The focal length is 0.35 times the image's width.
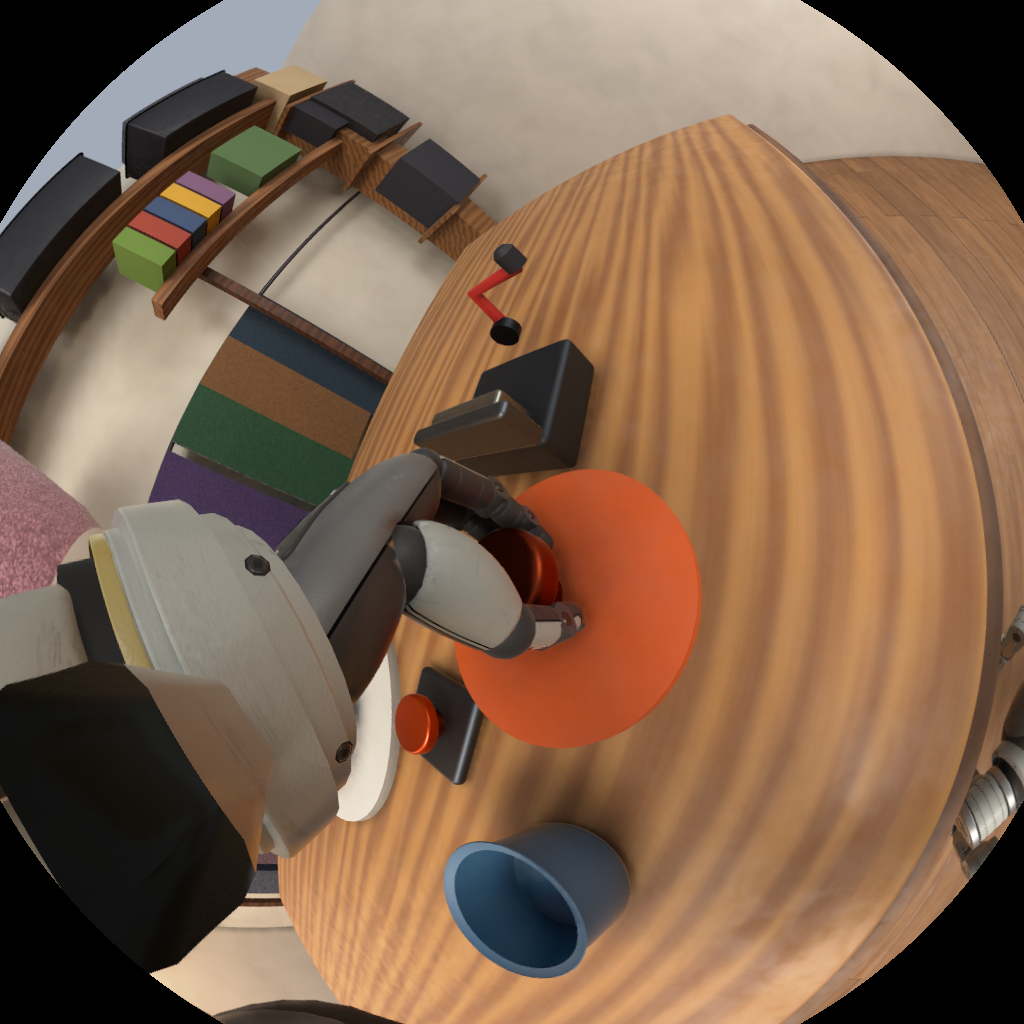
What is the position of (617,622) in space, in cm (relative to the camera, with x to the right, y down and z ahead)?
(4.4, 4.6, 13.7)

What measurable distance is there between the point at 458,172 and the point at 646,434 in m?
2.278

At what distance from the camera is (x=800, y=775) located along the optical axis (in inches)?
4.97

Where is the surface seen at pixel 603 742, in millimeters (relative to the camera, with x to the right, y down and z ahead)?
(72, 182, 232)

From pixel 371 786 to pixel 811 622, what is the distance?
53.9 cm

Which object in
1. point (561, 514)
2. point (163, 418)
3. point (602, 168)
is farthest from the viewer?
point (163, 418)

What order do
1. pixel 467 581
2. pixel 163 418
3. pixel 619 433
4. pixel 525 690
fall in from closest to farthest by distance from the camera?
pixel 467 581
pixel 525 690
pixel 619 433
pixel 163 418

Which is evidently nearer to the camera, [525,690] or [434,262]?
[525,690]

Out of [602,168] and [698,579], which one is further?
[602,168]

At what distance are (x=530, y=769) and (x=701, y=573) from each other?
22.6cm

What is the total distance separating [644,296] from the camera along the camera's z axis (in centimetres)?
37.7

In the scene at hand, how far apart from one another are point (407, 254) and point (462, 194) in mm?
545

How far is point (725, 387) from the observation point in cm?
26.7

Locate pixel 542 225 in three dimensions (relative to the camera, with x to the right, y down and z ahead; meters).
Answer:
(0.081, -0.762, 0.724)

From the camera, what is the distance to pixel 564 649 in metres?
0.147

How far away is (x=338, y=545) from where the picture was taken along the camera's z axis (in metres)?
0.062

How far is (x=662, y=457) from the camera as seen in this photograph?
0.293 m

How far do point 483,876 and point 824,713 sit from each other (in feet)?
0.975

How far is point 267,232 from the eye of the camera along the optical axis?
114.6cm

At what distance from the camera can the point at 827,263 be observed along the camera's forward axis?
0.201 meters

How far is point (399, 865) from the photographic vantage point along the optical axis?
11.75 inches

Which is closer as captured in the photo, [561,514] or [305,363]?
[561,514]

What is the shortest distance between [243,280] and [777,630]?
2159 millimetres
